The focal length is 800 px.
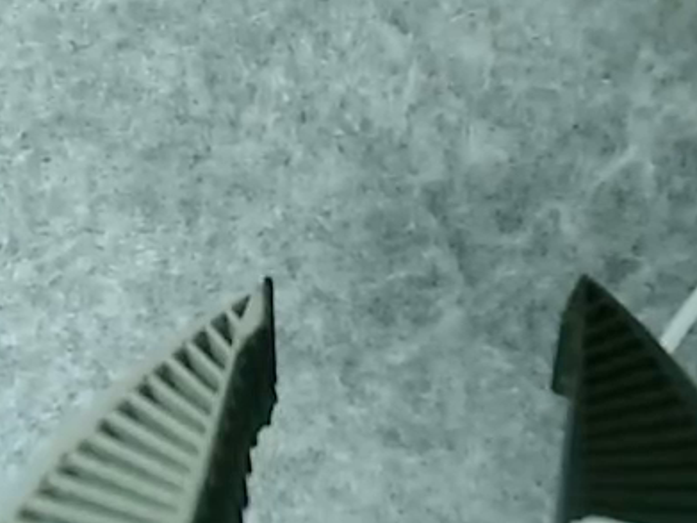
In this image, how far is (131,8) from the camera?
154 millimetres

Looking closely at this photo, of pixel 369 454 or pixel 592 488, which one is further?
pixel 369 454

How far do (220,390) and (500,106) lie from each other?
0.254 feet

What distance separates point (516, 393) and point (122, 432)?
80 millimetres

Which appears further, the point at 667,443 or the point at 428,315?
the point at 428,315

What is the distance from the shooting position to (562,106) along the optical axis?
147 mm

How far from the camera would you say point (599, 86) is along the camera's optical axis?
14.6 centimetres

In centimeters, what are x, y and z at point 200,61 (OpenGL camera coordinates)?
(-2.8, 3.8, -15.3)

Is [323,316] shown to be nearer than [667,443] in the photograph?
No

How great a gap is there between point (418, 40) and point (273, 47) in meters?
0.028

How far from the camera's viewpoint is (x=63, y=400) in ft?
0.530

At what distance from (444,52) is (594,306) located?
5.7cm

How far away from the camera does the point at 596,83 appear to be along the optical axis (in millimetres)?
146

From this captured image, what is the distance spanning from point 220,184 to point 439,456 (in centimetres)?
6.6

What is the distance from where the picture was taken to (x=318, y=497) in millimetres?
157

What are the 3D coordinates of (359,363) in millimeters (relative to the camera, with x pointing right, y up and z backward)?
(2, -19, -154)

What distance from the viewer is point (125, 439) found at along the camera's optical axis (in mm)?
96

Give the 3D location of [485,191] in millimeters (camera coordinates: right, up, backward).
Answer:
(26, 13, -150)

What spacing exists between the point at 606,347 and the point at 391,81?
6.6cm

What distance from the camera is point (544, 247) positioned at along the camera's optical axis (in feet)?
0.489

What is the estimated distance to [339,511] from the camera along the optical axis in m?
0.157
